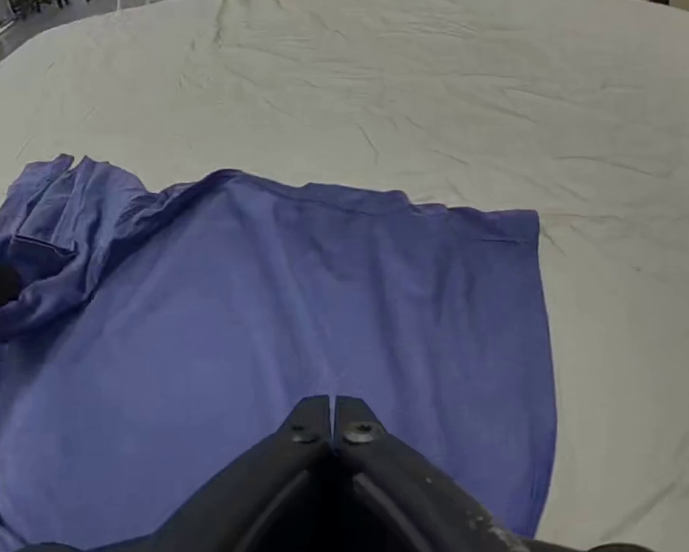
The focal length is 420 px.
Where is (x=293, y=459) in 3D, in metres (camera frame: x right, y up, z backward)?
(-0.011, -0.039, -0.084)

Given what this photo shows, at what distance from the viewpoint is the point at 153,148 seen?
1.444ft

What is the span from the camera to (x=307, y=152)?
41.1 centimetres

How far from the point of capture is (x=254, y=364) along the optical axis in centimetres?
27.9

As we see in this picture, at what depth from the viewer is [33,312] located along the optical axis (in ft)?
0.941

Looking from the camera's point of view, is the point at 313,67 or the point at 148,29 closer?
the point at 313,67

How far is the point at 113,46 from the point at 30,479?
77.7cm

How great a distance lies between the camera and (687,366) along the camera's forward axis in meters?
0.245

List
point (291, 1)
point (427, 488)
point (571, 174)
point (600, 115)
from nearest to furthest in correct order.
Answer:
point (427, 488) → point (571, 174) → point (600, 115) → point (291, 1)

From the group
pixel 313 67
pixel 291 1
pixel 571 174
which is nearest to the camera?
pixel 571 174

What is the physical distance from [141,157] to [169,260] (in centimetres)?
18.0

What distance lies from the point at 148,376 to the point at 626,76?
674 millimetres

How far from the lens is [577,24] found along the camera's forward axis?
0.571 meters

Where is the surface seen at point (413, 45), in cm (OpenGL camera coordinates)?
(10.1, 32.6, -53.2)

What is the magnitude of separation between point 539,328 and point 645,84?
453 millimetres

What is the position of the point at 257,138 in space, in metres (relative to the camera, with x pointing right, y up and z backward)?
(-0.095, 0.147, -0.431)

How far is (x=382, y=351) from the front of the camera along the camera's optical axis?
27.4cm

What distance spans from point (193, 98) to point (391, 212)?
1.128 feet

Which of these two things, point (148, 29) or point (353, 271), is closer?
point (353, 271)

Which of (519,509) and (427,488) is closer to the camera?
(427,488)

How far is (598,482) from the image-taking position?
0.216 meters

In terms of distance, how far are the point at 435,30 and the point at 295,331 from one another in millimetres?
524

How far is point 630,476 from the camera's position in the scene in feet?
0.698
